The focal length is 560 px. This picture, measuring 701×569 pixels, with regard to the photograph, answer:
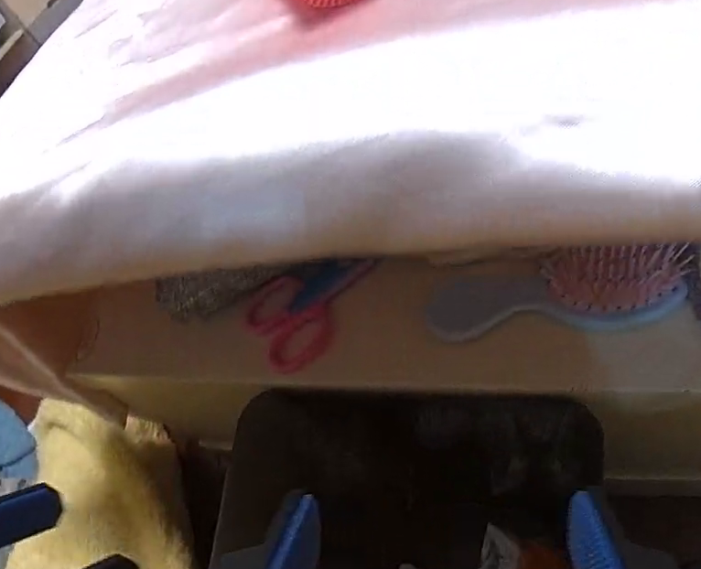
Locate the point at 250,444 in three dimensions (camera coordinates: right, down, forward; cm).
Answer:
(-5.5, 8.4, 29.2)

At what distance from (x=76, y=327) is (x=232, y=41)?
29.1cm

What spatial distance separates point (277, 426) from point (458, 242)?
0.195 meters

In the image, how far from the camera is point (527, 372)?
24.8cm

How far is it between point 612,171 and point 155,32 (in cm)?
23.4

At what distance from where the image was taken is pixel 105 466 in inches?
18.38

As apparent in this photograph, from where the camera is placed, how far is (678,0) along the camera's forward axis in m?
0.118

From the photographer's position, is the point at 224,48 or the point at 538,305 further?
the point at 538,305

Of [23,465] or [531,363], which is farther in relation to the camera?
[23,465]

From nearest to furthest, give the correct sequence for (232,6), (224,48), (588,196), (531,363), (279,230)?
(588,196) → (279,230) → (224,48) → (232,6) → (531,363)

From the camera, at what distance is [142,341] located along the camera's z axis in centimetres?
36.7

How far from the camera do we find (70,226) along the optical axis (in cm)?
18.7

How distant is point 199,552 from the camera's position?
49.0 cm

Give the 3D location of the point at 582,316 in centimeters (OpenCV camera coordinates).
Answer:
(10.7, 1.3, 24.6)

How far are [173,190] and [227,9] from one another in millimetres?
111

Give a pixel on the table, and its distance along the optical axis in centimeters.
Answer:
(532, 128), 11.7 centimeters

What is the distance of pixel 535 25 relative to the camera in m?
0.131

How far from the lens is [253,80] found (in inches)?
6.60
